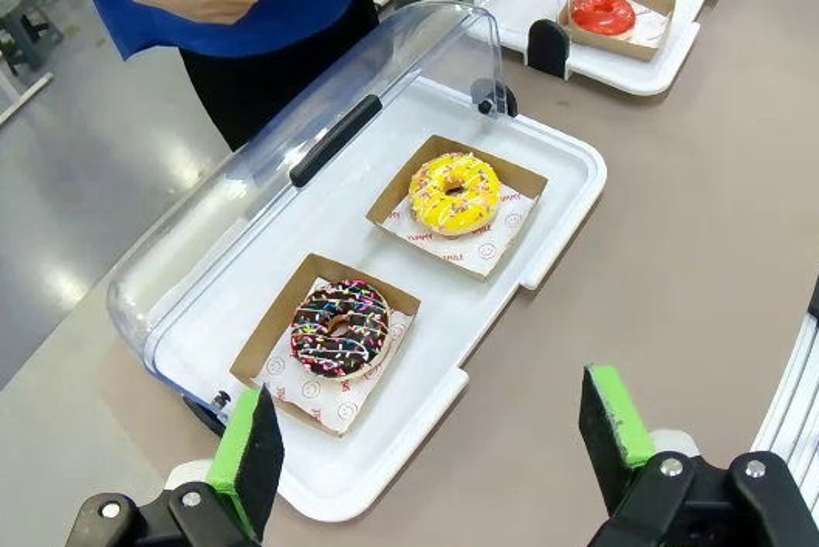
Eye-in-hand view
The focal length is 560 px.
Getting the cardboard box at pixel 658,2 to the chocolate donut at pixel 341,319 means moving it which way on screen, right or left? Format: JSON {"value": "left"}
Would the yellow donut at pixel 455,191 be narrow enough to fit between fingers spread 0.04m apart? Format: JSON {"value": false}
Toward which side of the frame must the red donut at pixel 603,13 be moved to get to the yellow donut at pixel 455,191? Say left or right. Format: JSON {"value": "left"}
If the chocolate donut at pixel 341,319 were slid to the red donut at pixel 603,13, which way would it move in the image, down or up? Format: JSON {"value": "up"}
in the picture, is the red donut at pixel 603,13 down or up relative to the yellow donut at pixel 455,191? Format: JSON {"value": "up"}
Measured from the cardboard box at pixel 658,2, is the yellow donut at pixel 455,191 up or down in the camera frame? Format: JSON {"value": "down"}
